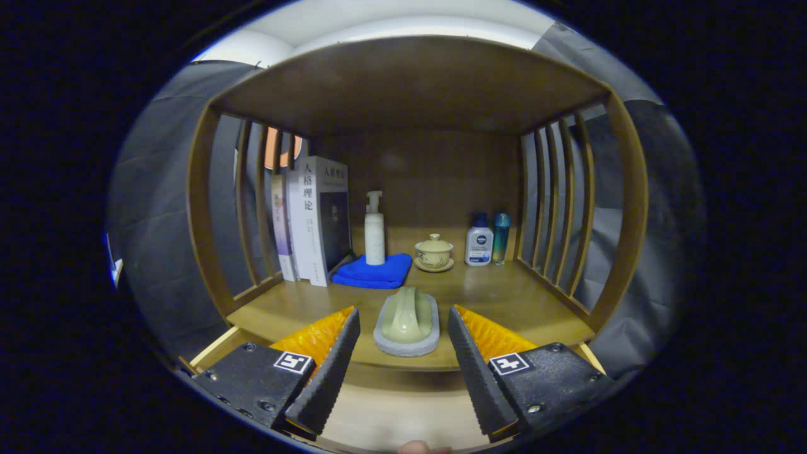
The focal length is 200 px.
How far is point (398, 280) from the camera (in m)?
0.355
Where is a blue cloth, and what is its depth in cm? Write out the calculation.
Position in the image: (357, 275)
Opposite edges: (335, 274), (408, 270)
Span in the image = √((408 − 335)² + (274 − 270)²) = 73 px
True span ≈ 14.3 cm
Depth = focal length × true span / span in the image = 200 × 14.3 / 73 = 39.2 cm
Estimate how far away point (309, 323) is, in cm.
23.0
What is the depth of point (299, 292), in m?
0.314
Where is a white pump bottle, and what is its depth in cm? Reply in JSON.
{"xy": [374, 218], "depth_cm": 44.1}
